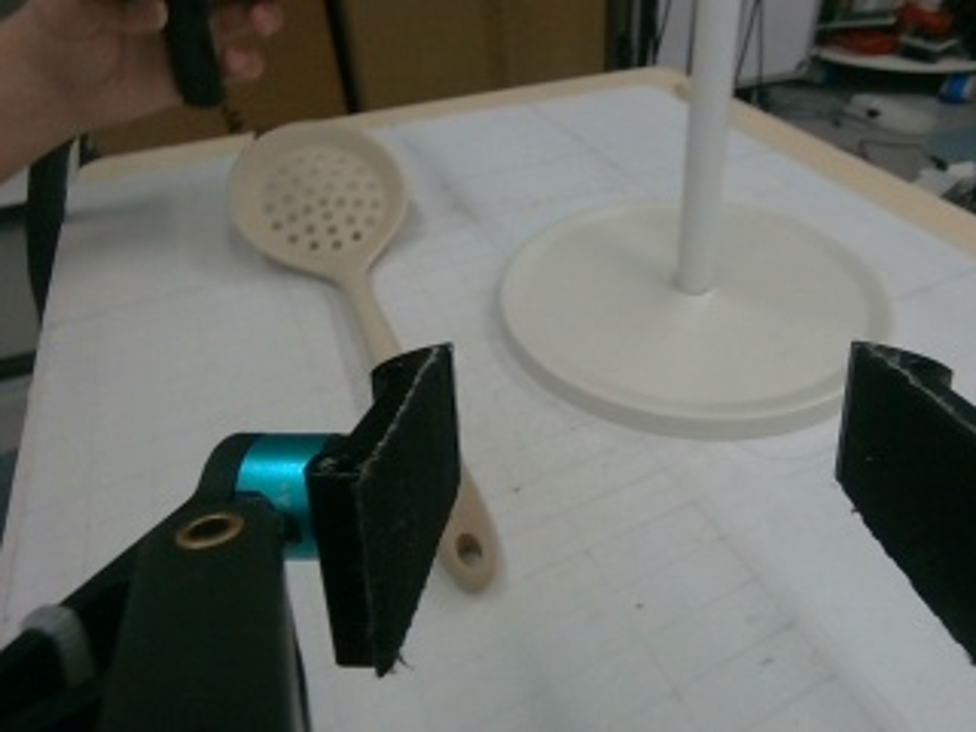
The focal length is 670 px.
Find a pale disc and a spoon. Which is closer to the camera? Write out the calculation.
Pale disc: at (718, 364), depth ~ 31.1 cm
Spoon: at (315, 181), depth ~ 40.9 cm
Compare the depths: 31.1 < 40.9
Answer: pale disc
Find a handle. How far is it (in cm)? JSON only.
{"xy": [468, 544], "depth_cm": 23.5}
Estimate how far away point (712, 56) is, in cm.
28.3
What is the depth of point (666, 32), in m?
2.23
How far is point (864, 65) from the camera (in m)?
2.90
